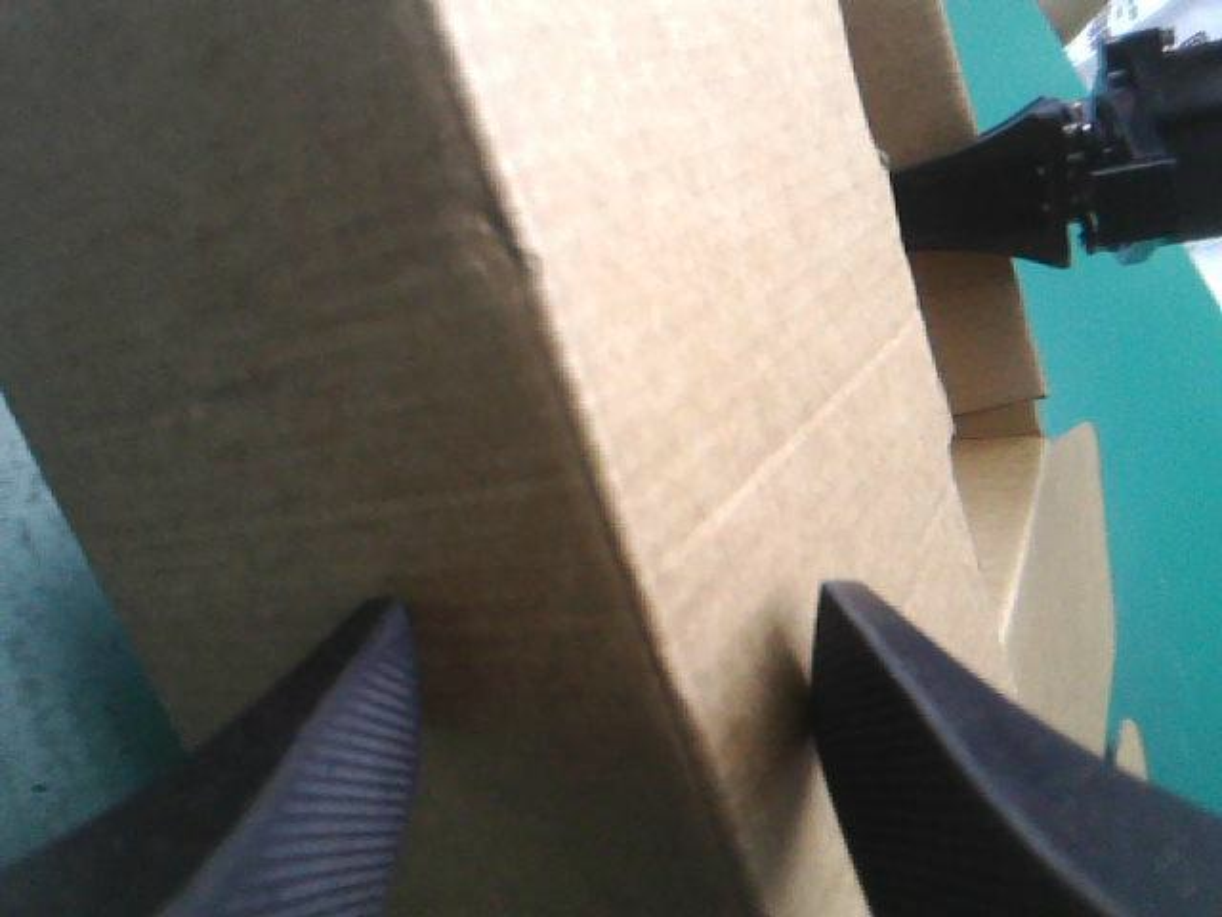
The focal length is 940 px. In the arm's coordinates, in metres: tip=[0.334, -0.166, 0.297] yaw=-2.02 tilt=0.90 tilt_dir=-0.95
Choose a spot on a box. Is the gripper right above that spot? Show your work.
Box: pixel (669, 287)
Going straight down, the gripper lands at: (615, 658)
Error right in the image ~ -0.005 m, after correcting for the viewing angle (in raw pixels, the point is right of the landing spot)
Error up in the image ~ 0.042 m
Image right, in the arm's axes = (cos(yaw), sin(yaw)) = (cos(-2.02), sin(-2.02)) = (-0.434, -0.901)
Image up, in the arm's axes = (-sin(yaw), cos(yaw)) = (0.901, -0.434)
Move = error right * image right + error up * image up = -0.005 * (-0.434, -0.901) + 0.042 * (0.901, -0.434) = (0.040, -0.014) m
Goal = tip + move = (0.334, -0.166) + (0.040, -0.014) = (0.374, -0.180) m
Length of the move = sqrt(0.040**2 + (-0.014)**2) = 0.042 m
Lined up (within 0.02 m)? 0.042 >= 0.02, so no
